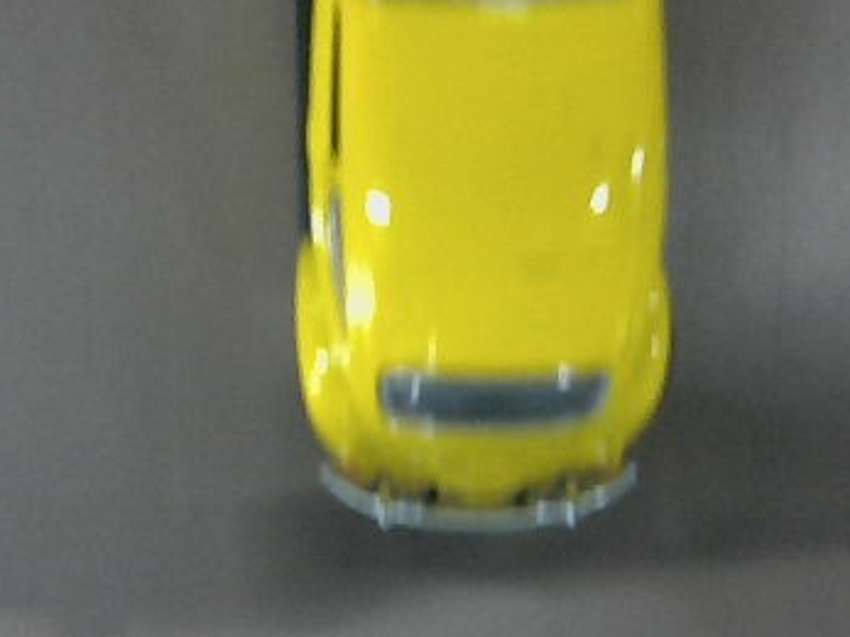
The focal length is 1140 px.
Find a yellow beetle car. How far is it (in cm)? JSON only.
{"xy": [483, 118], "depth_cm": 12.5}
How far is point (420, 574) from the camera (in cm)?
17.0
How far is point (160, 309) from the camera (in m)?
0.16
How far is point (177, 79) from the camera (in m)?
0.16
